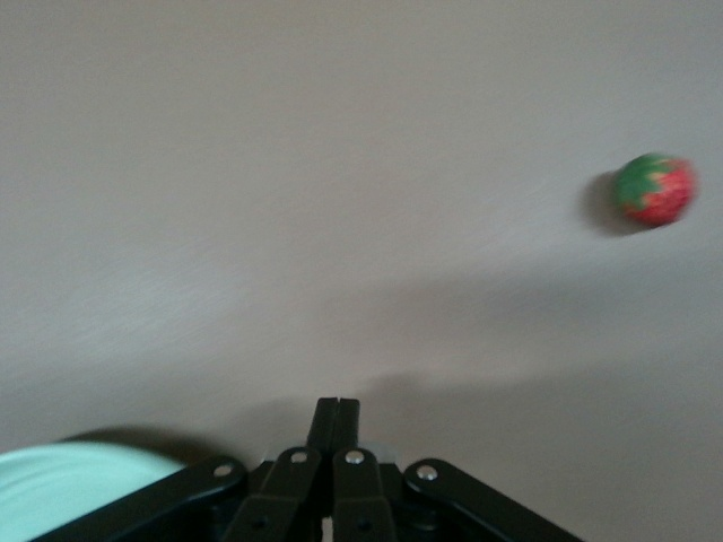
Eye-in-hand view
how far away is the point at 581,88 from the camera in this shot
A rough figure will do. Spell it out.
twenty-two centimetres

From where this photo was taken, how far away is the point at 435,512? A rough figure will do. Spell it out.
ten centimetres

Can you measure the point at 689,347 to the point at 374,188? A rough figure will do. Spell it out.
seventeen centimetres

Estimate how far from the lens the point at 689,347 is. A rough figure will do. Spell it out.
twenty-one centimetres

